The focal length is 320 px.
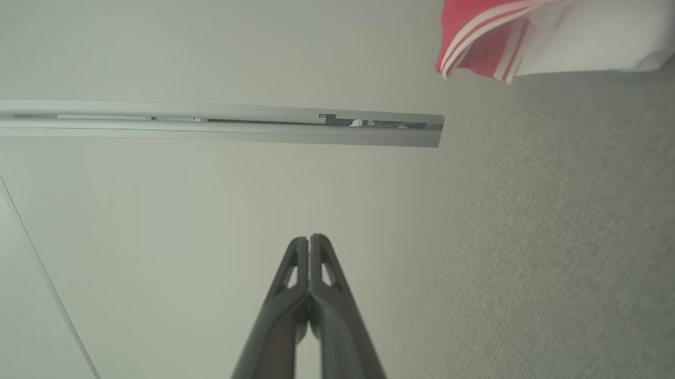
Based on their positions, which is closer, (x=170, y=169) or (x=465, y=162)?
(x=465, y=162)

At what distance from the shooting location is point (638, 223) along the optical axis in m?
0.149

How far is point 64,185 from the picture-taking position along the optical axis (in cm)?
70.6

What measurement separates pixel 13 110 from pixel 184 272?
1.752 ft

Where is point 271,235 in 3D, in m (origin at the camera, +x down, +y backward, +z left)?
(0.118, -0.806, 0.172)

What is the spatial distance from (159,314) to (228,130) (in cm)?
63.1

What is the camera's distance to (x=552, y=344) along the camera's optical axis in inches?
7.33

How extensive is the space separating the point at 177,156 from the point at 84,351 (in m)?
0.821

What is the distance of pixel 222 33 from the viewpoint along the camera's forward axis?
23.93 inches

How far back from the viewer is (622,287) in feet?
0.500

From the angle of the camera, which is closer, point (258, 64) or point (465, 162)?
point (465, 162)

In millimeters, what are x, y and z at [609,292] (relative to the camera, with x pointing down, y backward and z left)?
(49, -158, -130)

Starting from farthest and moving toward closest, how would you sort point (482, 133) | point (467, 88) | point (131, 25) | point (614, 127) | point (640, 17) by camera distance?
point (131, 25), point (467, 88), point (482, 133), point (614, 127), point (640, 17)

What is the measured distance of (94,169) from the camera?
2.287 feet

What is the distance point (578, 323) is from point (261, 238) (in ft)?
2.355

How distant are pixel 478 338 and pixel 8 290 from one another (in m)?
1.237

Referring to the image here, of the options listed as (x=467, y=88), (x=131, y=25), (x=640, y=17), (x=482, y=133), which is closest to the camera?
(x=640, y=17)

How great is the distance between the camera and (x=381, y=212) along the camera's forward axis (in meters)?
0.793

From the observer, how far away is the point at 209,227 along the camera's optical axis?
0.783m

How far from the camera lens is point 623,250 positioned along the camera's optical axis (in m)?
0.154

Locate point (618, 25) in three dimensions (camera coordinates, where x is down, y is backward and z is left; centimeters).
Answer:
(-6.6, -13.9, -11.3)

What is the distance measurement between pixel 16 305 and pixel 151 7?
3.202 ft

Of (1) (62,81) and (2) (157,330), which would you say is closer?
(1) (62,81)
